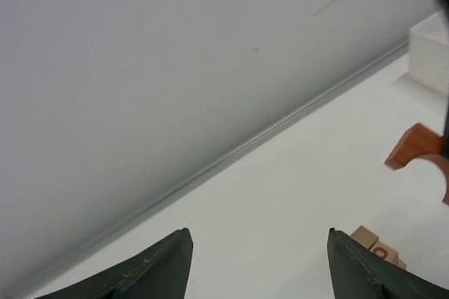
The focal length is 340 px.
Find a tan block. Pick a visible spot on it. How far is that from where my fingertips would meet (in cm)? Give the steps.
Where the fingertips would meet: at (257, 236), depth ~ 14.9 cm
Tan block: at (367, 237), depth ~ 44.2 cm
Forward = object depth - fingertip depth = 44.2 - 14.9 = 29.3 cm
Right of the fingertips ~ 12.9 cm
Down from the fingertips ~ 3.8 cm
Total distance = sqrt(forward**2 + right**2 + down**2) = sqrt(29.3**2 + 12.9**2 + 3.8**2) = 32.2 cm
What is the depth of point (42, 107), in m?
0.506
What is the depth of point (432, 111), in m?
0.600
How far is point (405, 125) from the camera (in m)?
0.598
